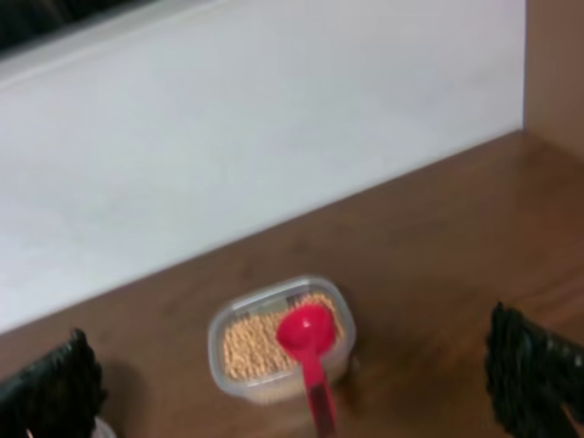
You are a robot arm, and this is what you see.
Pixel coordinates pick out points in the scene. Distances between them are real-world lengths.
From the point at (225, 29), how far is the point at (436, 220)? It comes to 16.1 inches.
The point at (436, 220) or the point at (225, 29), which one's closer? The point at (225, 29), I think.
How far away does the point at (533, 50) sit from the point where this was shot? Close to 25.5 inches.
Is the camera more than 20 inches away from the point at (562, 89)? Yep.
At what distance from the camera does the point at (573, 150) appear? The depth is 25.5 inches.
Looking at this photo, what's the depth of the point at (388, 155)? 27.1 inches from the camera.
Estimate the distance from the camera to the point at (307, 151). Roughly 25.3 inches.
